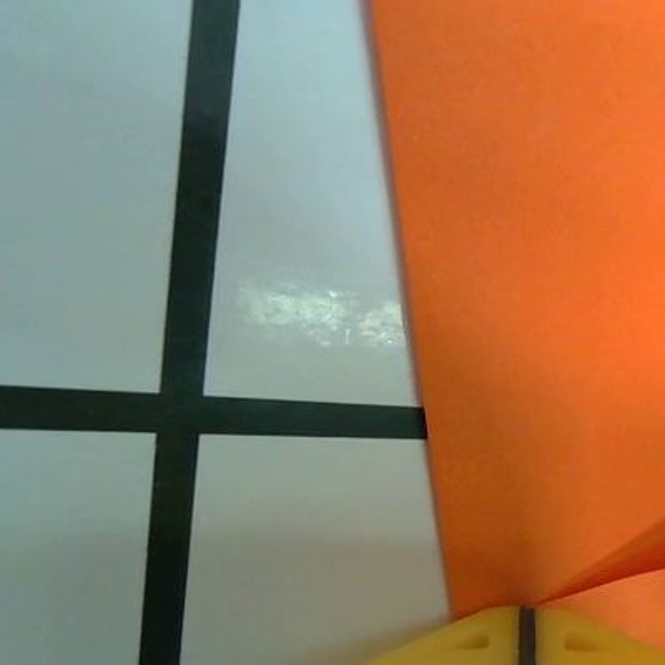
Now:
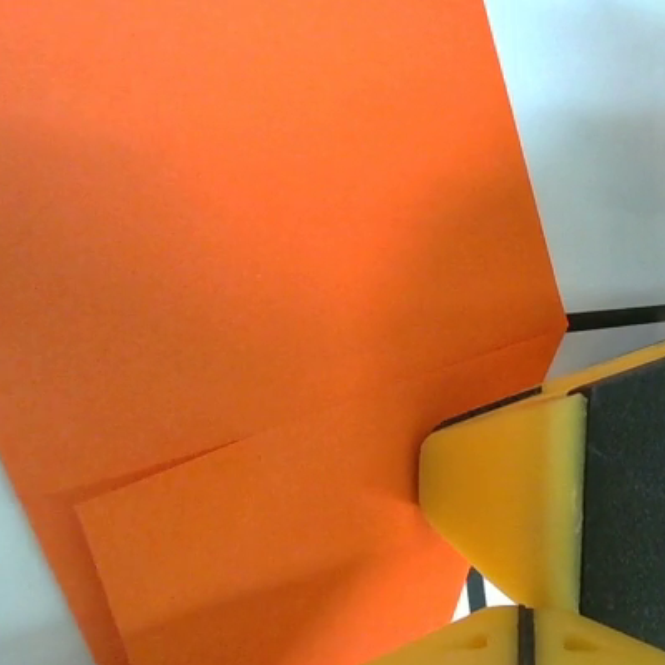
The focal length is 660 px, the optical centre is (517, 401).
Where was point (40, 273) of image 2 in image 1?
[532, 324]
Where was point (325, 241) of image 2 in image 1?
out of view
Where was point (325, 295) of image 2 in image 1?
out of view
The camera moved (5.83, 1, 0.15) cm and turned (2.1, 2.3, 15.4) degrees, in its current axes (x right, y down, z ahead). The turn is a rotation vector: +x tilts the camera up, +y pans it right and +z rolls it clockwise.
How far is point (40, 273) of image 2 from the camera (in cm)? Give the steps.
Match in image 1: (532, 324)
Lens distortion: small
Without the rotation = (532, 324) rotated by (-2.1, -2.3, -15.4) degrees = (488, 350)
Shift in x = 488 - 40 = 448 px
Pixels from centre = 488 - 517 = -29 px
Depth = (focal length * move right - pixels from centre * move ahead) / shift = (660 * 5.83 - (-29) * 0.15) / 448 = (3847.8 - (-4.35)) / 448 = 3852.15 / 448 = 8.6 cm
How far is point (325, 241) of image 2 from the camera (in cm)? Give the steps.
Match in image 1: out of view, so can't triangulate
Estimated depth ≈ 10.7 cm
